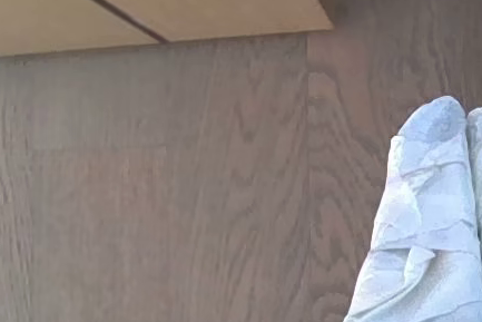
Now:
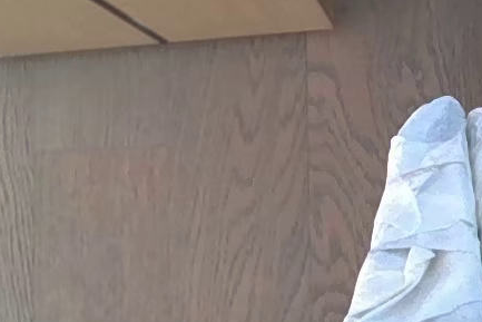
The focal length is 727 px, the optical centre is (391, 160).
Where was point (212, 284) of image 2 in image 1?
[211, 285]
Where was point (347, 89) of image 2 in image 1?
[348, 89]
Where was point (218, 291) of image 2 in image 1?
[218, 291]
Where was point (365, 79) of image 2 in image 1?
[366, 79]
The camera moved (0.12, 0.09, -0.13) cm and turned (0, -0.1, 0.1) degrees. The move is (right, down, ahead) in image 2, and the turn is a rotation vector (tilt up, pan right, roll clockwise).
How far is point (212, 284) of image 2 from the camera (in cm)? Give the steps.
In image 1: (211, 285)
Lens distortion: small
With the camera's turn undone = (211, 285) rotated by (0, 0.1, -0.1) degrees = (213, 285)
Parallax in x = 213 - 212 = 1 px, too small to triangulate
Estimated depth ≈ 64.9 cm
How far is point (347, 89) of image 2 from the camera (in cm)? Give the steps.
In image 1: (348, 89)
Lens distortion: small
With the camera's turn undone = (348, 89) rotated by (0, 0.1, -0.1) degrees = (349, 89)
Parallax in x = 349 - 347 = 2 px, too small to triangulate
Estimated depth ≈ 66.5 cm
